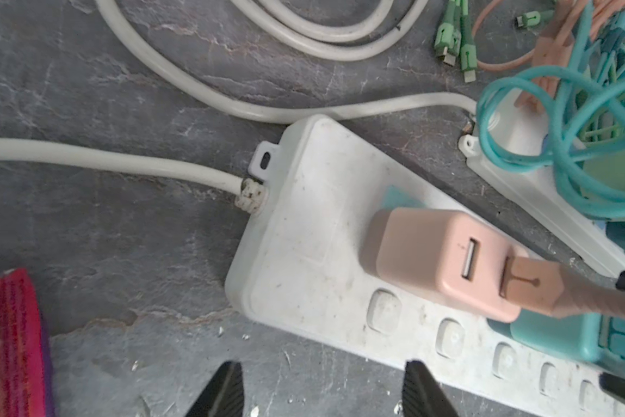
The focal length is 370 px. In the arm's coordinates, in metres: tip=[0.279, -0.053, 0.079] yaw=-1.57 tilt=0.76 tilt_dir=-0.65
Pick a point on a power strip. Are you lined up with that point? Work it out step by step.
Power strip: at (300, 285)
Where the gripper would land if lowered straight down: (238, 322)
Offset right in the picture ~ 0.014 m
Offset up in the picture ~ 0.017 m
Picture right, in the arm's axes = (cos(yaw), sin(yaw)) = (cos(-1.57), sin(-1.57)) = (0.001, -1.000)
Picture up, in the arm's axes = (-sin(yaw), cos(yaw)) = (1.000, 0.001)
Move = offset right * picture right + offset up * picture up = 0.014 * (0.001, -1.000) + 0.017 * (1.000, 0.001) = (0.017, -0.014) m
New position = tip + move = (0.279, -0.053) + (0.017, -0.014) = (0.296, -0.067) m
Length of the move = sqrt(0.017**2 + (-0.014)**2) = 0.022 m
Lined up (within 0.02 m)? 0.022 >= 0.02, so no
